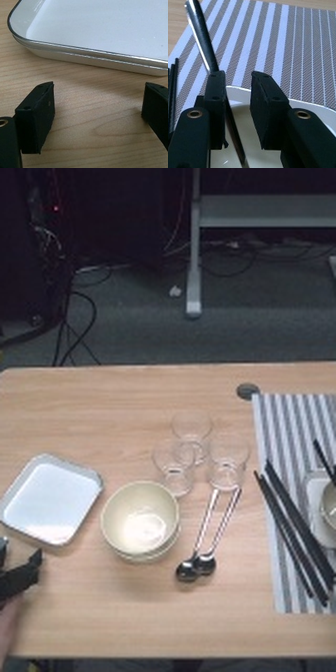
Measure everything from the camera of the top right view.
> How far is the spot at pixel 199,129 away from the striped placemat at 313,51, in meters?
It's about 0.235 m.
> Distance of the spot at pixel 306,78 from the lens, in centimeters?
Roughly 23.6 cm.
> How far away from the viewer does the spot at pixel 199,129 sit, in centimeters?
The spot at pixel 199,129 sits about 6.0 cm away.
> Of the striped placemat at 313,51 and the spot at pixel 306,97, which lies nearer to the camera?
The closer one is the spot at pixel 306,97.
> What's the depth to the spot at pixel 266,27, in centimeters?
I'd say 28.5 cm.
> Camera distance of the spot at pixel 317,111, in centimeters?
The spot at pixel 317,111 sits about 19.7 cm away.
